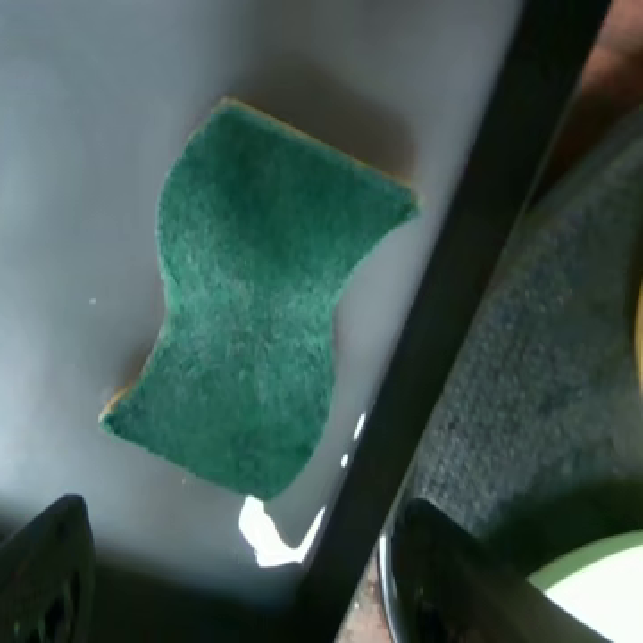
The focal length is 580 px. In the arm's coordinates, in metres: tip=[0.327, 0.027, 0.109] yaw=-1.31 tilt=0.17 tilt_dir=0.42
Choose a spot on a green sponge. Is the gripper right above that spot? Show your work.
Green sponge: at (281, 211)
Spot straight below the gripper: (249, 349)
Offset right in the image ≈ 0.009 m
Offset up in the image ≈ 0.042 m
Image right, in the arm's axes = (cos(yaw), sin(yaw)) = (cos(-1.31), sin(-1.31)) = (0.258, -0.966)
Image up, in the arm's axes = (-sin(yaw), cos(yaw)) = (0.966, 0.258)
Move = offset right × image right + offset up × image up = 0.009 × (0.258, -0.966) + 0.042 × (0.966, 0.258) = (0.043, 0.002) m
Goal = tip + move = (0.327, 0.027) + (0.043, 0.002) = (0.370, 0.029) m
Distance to move = √(0.043² + 0.002²) = 0.043 m
Lined up (within 0.02 m)? 0.043 ≥ 0.02, so no
